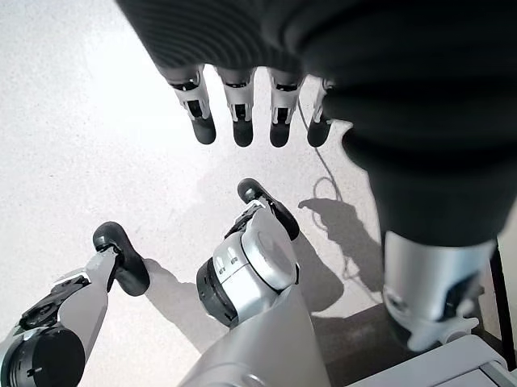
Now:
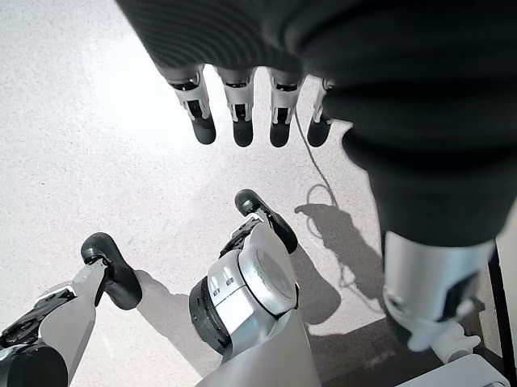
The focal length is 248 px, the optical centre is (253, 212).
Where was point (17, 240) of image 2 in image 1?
[29, 231]
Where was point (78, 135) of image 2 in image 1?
[84, 128]
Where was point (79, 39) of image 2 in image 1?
[82, 33]
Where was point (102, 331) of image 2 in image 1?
[112, 317]
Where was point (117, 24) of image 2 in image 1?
[118, 16]
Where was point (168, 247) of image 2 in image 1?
[174, 236]
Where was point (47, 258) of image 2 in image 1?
[58, 248]
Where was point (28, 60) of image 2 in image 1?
[33, 54]
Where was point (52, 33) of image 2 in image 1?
[55, 27]
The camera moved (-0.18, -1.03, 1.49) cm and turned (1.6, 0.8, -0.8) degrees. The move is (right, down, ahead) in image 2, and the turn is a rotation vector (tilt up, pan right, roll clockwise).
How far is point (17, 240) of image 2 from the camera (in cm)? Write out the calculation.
Same point in image 1: (29, 231)
Lens distortion: too large to triangulate
Estimated depth ≈ 60.1 cm
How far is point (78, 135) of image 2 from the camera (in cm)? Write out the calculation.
Same point in image 1: (84, 128)
Lens distortion: small
With the camera's turn undone = (84, 128) rotated by (-1.6, -0.8, 0.8) degrees = (82, 133)
Disparity in x = 82 − 78 = 4 px, too small to triangulate
Estimated depth ≈ 57.6 cm
